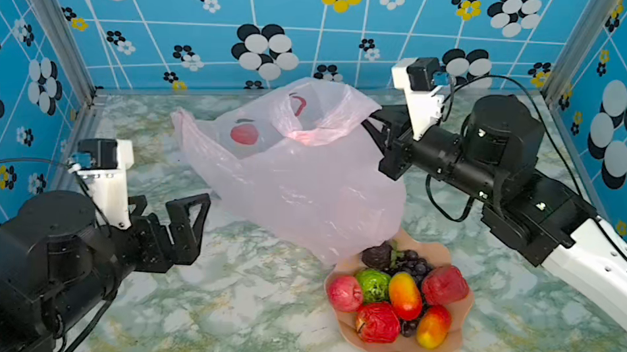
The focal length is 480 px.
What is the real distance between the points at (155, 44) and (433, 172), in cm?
81.6
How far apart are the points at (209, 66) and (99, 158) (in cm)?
78.3
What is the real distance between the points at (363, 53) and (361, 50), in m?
0.009
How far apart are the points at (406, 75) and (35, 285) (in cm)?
41.5
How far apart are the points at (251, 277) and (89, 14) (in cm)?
68.3
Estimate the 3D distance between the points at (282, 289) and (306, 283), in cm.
4.7
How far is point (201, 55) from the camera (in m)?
1.19
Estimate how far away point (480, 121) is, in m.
0.49
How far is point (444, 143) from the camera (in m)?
0.57
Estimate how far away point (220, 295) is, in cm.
90.2
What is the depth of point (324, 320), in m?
0.88
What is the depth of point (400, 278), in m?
0.82
